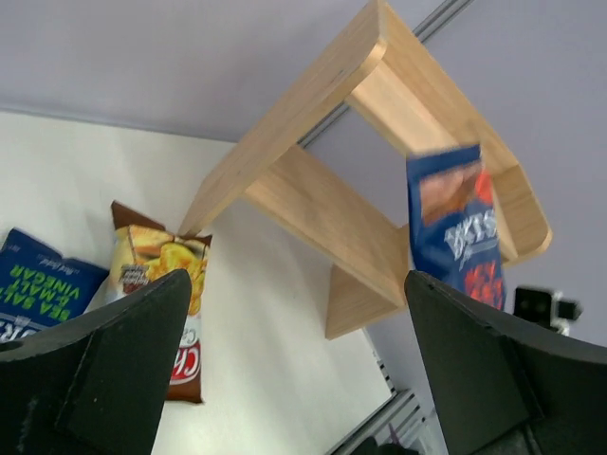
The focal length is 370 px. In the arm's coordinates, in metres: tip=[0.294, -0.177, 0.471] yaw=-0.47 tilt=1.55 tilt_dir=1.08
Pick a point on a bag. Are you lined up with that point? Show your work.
Bag: at (451, 213)
Spot straight below the gripper: (36, 436)
Gap right in the image ≈ 0.133 m
Gap up in the image ≈ 0.103 m
Image right, in the arm's axes = (cos(yaw), sin(yaw)) = (cos(-0.47), sin(-0.47)) = (0.892, -0.453)
Image up, in the arm's axes = (-sin(yaw), cos(yaw)) = (0.453, 0.892)
Move = gap right * image right + gap up * image up = 0.133 * (0.892, -0.453) + 0.103 * (0.453, 0.892) = (0.165, 0.032) m
New position = tip + move = (0.294, -0.177) + (0.165, 0.032) = (0.459, -0.145) m
Length of the move = sqrt(0.165^2 + 0.032^2) = 0.168 m
Lined up (within 0.02 m)? 0.168 >= 0.02, so no
